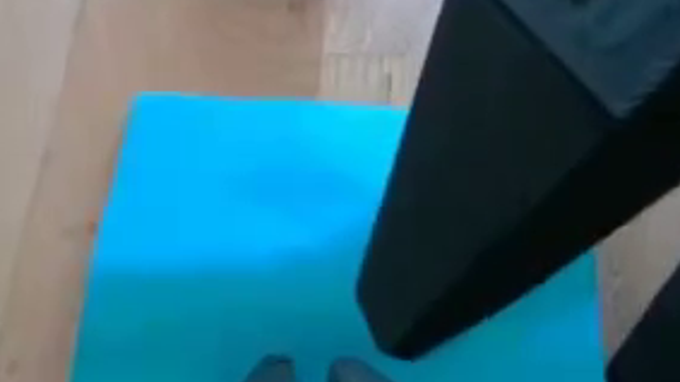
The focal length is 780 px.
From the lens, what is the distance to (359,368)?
0.098 metres

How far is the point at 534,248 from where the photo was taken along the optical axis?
0.250 feet

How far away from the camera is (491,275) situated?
0.259ft

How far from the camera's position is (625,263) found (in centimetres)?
12.0

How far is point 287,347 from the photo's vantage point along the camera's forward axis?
0.361 ft

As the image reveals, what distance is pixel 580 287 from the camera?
11.7 cm

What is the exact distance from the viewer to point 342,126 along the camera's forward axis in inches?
5.01

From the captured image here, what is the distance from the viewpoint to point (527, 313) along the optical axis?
114 millimetres
